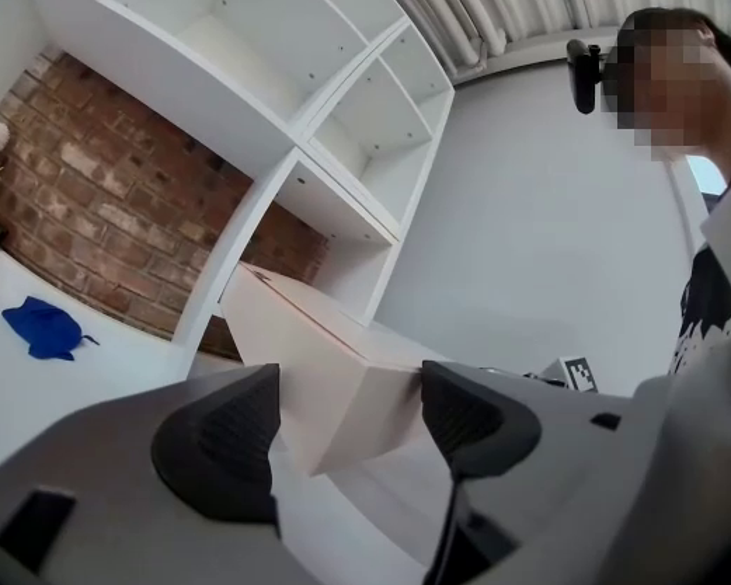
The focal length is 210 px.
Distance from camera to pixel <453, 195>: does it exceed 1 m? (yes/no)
No
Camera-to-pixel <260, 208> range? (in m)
0.241
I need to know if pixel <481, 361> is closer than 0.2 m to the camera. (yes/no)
No
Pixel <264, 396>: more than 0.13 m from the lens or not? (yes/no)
No
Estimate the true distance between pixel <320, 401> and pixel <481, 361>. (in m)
0.617
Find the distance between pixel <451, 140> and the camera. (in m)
0.919
